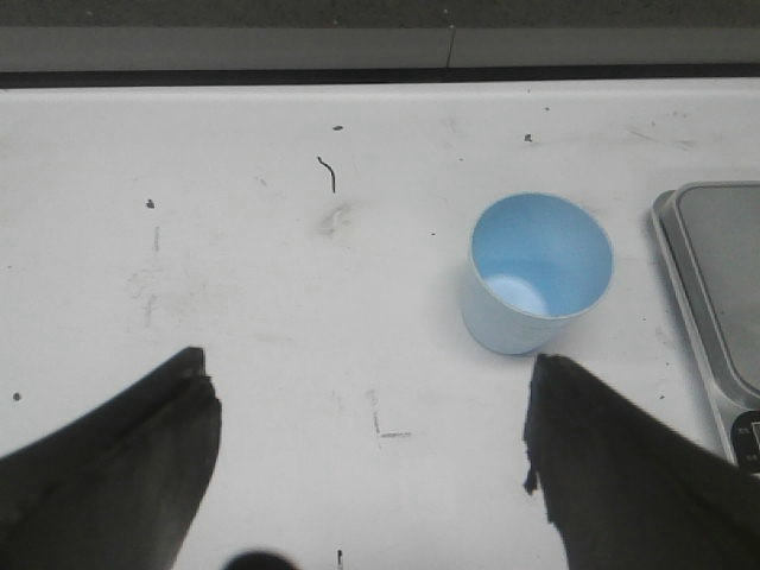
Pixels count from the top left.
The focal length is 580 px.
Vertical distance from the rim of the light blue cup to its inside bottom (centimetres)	8
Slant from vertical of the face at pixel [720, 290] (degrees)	87
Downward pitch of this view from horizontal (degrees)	63
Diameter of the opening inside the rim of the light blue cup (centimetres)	7
